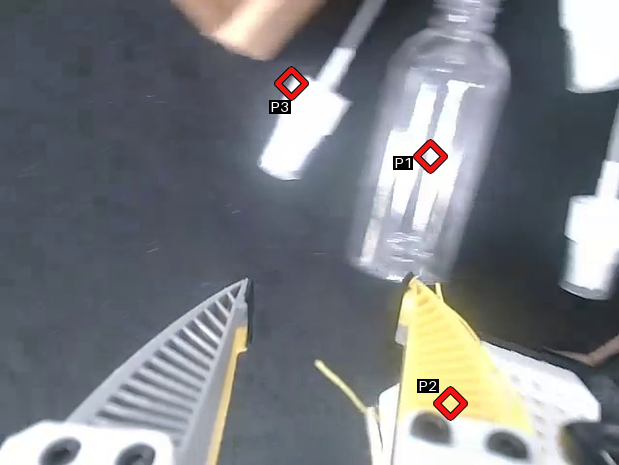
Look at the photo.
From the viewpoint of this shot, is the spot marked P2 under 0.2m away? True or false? true
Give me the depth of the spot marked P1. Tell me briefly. 0.205m or so.
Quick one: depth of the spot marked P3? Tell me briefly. Estimated at 0.210m.
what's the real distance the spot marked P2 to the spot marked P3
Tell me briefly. Estimated: 0.164m.
